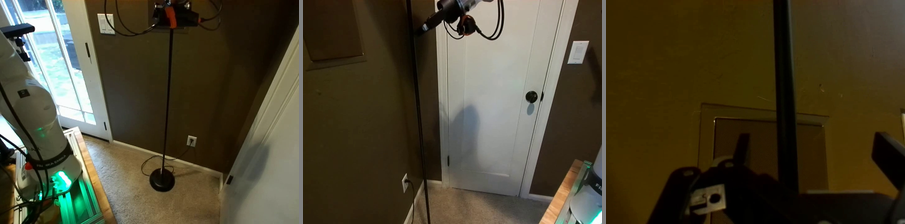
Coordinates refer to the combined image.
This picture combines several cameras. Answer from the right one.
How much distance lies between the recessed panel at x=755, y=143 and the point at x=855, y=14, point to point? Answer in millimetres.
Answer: 404
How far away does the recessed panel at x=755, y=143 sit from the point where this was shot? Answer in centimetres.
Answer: 39.2
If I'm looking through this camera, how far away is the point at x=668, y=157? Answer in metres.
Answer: 0.339
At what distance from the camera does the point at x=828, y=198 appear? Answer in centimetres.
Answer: 9.1
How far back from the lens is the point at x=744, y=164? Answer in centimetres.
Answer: 12.5
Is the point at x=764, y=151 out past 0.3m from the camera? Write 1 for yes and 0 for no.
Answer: 1
